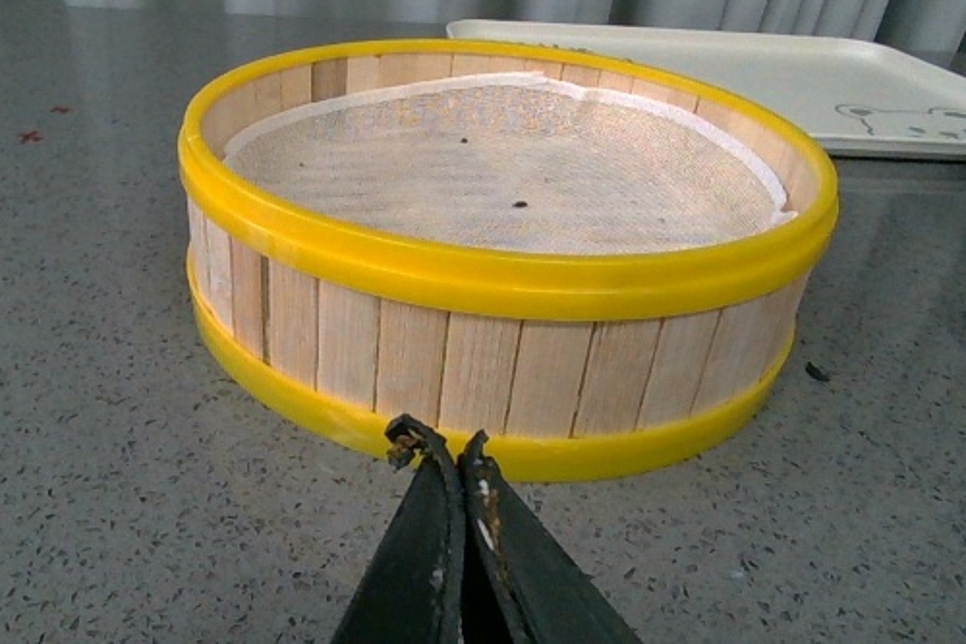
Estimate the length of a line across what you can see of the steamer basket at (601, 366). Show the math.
Physical size ≈ 17.7 cm
Edges: (188, 203), (795, 309)
Apparent size = √((795 − 188)² + (309 − 203)²) = 616 px
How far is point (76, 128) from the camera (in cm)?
42.6
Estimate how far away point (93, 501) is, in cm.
19.6
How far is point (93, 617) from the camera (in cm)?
16.8
